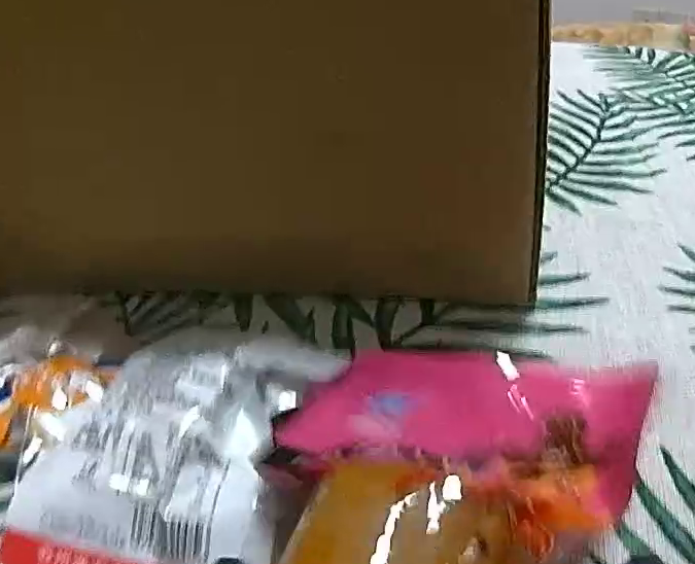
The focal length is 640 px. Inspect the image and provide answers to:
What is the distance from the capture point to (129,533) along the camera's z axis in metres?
0.121

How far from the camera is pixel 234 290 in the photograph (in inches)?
7.67

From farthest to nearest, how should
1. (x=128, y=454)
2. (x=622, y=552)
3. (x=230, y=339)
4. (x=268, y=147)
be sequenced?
(x=230, y=339) > (x=268, y=147) > (x=128, y=454) > (x=622, y=552)

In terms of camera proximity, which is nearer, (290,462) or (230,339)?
(290,462)

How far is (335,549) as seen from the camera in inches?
3.75

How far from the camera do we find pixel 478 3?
119 millimetres

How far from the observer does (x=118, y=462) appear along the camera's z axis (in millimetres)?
132

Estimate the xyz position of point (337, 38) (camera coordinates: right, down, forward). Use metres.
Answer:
(-0.003, -0.053, 0.132)

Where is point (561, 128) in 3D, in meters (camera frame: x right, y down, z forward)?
(0.088, -0.068, 0.253)

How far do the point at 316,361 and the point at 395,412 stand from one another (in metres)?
0.034

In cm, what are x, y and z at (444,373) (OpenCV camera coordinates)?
(2.1, 2.0, 13.7)

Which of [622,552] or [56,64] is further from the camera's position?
[56,64]

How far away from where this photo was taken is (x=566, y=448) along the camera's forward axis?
0.337 ft

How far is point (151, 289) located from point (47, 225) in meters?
0.042

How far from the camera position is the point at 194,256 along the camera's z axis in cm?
18.8

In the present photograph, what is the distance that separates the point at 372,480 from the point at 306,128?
8.5 centimetres

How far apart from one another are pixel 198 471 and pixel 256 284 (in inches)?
2.87

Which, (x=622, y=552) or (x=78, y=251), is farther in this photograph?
(x=78, y=251)

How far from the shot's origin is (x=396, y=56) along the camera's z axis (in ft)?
0.431

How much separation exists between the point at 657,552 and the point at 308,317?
0.112m

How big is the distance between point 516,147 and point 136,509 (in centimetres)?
11.5

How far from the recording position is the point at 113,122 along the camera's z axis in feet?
0.522

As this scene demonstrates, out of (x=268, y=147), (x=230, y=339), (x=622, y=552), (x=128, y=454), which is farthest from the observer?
(x=230, y=339)
